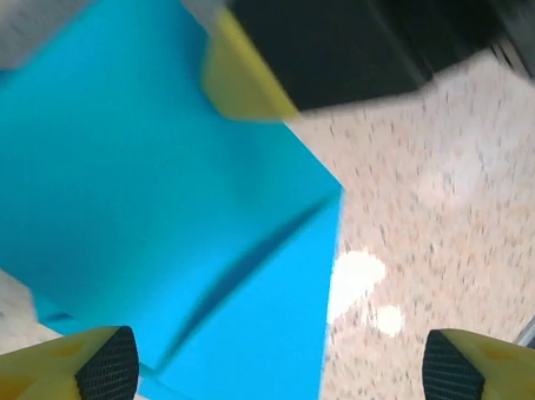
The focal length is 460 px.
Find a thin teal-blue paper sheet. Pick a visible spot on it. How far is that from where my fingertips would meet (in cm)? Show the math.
Where the fingertips would meet: pixel (279, 351), depth ≈ 9.3 cm
Thin teal-blue paper sheet: pixel (157, 215), depth ≈ 15.4 cm
Ahead = object depth − fingertip depth = 15.4 − 9.3 = 6.1 cm
Right of the fingertips ≈ -4.0 cm
Down from the fingertips ≈ -2.3 cm
Total distance = √(ahead² + right² + down²) = √(6.1² + (-4.0)² + (-2.3)²) = 7.6 cm
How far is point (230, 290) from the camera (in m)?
0.166
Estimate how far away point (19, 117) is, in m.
0.135
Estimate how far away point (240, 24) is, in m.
0.118
